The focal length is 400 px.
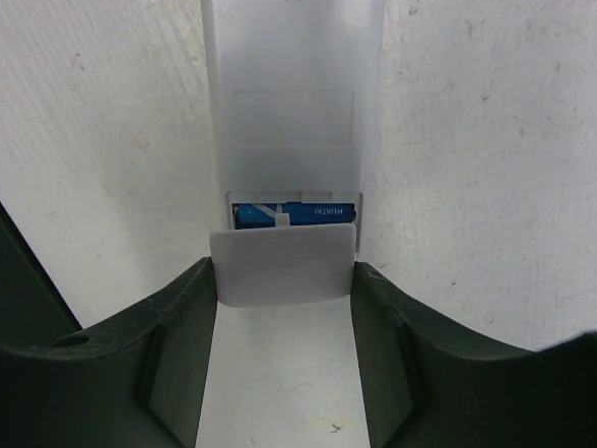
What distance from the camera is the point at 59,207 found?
16.3cm

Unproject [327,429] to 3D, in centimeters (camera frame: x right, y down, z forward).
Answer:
(1.7, 11.8, 23.0)

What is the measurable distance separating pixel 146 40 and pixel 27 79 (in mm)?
47

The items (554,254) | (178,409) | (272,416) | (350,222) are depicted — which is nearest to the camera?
(178,409)

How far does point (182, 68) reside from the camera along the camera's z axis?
0.450 feet

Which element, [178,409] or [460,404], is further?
[178,409]

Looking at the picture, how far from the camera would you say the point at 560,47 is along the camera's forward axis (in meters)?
0.13

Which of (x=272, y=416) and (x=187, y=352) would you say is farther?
(x=272, y=416)

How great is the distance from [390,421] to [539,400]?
0.06 m

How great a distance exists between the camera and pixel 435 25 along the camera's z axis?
131 mm

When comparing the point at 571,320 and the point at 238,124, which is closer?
the point at 238,124

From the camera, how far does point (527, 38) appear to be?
0.13 metres

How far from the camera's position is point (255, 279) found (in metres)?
0.14

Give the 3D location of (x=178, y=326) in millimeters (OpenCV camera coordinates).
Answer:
(-29, 24, 95)

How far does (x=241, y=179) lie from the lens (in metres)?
0.14

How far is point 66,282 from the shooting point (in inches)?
7.13

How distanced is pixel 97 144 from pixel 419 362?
13.7 centimetres

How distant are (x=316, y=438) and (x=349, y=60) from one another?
0.21 metres

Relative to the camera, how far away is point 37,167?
155mm

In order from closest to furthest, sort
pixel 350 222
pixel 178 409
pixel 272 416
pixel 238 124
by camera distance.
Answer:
pixel 178 409 → pixel 238 124 → pixel 350 222 → pixel 272 416

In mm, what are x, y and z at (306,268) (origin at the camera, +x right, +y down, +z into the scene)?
(3, 16, 143)

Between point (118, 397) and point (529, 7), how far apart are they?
15.6 cm

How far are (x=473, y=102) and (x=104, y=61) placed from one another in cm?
13.1
